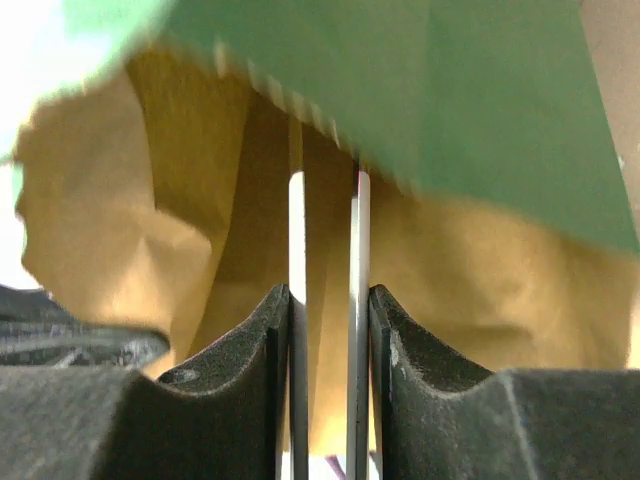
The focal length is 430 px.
Prompt: Can you tell how far point x=434, y=285 is from the camera? A rough figure will do.
Response: 20 cm

Prompt: How far from the camera would you say point x=618, y=47 is? A rough figure will do.
Response: 20 cm

Prompt: How much distance separates the camera from point x=144, y=342? A rough figure will do.
Response: 19 cm

Prompt: Say whether point x=619, y=39 is located less than 35 cm from the camera that shot this. Write 1 for yes and 0 for no.
Response: 1

Prompt: does point x=68, y=316 sit further than 33 cm away from the lens
Write 1 for yes and 0 for no.
Response: 0

